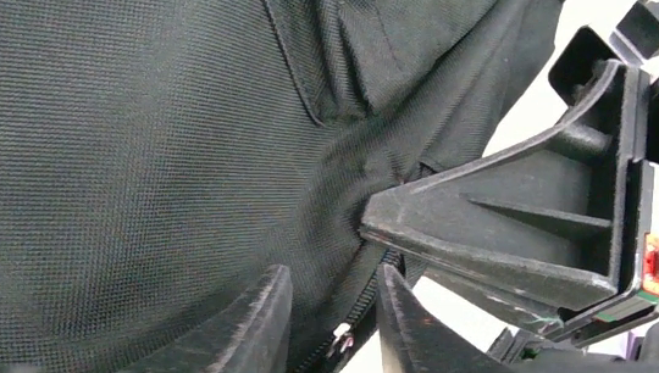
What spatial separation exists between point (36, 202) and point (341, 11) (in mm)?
103

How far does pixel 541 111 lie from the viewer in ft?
1.128

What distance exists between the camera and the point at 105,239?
0.464 feet

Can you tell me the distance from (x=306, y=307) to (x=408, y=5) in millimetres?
110

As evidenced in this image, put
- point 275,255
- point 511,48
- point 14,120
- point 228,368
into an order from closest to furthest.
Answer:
1. point 228,368
2. point 14,120
3. point 275,255
4. point 511,48

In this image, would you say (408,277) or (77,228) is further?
(408,277)

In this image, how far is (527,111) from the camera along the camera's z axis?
336mm

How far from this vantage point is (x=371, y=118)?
0.194 metres

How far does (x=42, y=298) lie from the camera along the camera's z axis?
0.133 metres

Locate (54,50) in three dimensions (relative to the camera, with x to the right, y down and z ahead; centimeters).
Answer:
(-6.8, -3.3, 13.5)

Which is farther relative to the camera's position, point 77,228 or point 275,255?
point 275,255

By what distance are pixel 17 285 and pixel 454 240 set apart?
124 millimetres

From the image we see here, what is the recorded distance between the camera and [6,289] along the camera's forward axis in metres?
0.128

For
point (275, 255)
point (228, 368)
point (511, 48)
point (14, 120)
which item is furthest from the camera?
point (511, 48)

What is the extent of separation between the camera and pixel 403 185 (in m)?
0.178

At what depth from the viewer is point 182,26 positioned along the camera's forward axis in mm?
150

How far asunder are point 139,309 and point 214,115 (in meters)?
0.059

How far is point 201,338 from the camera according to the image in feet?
0.304

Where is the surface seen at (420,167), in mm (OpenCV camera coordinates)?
(35, -7, 202)

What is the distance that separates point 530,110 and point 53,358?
300mm

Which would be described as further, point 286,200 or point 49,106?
point 286,200

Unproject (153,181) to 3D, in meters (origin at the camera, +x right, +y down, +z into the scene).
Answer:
(-0.049, -0.001, 0.150)

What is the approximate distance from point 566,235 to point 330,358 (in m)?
0.089
